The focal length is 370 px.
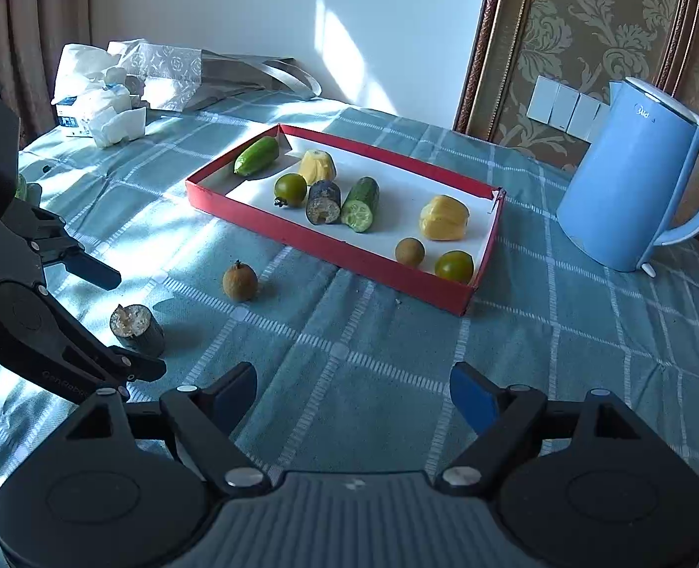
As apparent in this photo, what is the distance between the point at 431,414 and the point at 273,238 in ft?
0.713

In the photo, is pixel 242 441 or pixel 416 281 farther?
pixel 416 281

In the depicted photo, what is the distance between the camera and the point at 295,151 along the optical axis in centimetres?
48.7

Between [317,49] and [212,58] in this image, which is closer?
[212,58]

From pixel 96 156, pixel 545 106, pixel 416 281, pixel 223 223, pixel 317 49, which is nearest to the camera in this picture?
pixel 416 281

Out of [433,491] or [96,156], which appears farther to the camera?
[96,156]

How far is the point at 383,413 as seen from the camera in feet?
0.810

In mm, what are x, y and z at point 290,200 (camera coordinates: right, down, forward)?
(-62, -87, 377)

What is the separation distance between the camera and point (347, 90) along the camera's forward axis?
2.597ft

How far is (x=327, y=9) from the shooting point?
66.3 cm

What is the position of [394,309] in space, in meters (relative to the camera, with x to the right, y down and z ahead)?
(0.038, 0.021, 0.315)

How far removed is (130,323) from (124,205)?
0.212 m

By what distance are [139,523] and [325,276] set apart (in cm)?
29.3

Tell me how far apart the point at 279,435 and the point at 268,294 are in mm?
125

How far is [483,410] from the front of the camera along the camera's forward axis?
9.8 centimetres

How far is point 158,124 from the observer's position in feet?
1.756

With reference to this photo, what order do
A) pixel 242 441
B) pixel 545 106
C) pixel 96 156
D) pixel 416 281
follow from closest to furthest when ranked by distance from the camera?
pixel 242 441 → pixel 416 281 → pixel 96 156 → pixel 545 106

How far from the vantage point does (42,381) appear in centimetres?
12.1

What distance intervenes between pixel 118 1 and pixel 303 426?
132.0cm

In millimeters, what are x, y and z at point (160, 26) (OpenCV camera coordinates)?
(-559, -751, 788)

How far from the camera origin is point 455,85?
0.685 metres

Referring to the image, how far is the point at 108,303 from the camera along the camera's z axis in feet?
0.919

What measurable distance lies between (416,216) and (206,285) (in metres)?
0.234
